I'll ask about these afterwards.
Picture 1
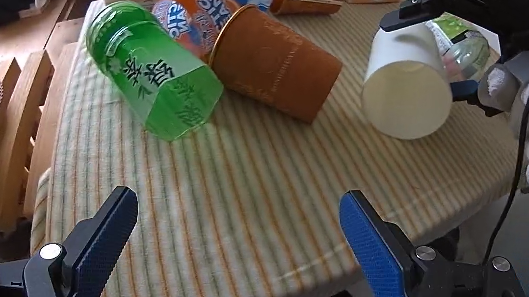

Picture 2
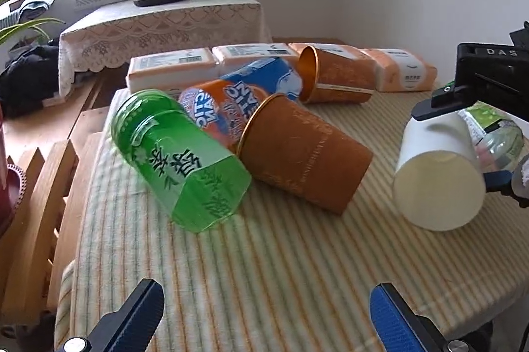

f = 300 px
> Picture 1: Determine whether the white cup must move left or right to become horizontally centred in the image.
left
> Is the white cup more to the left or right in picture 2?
right
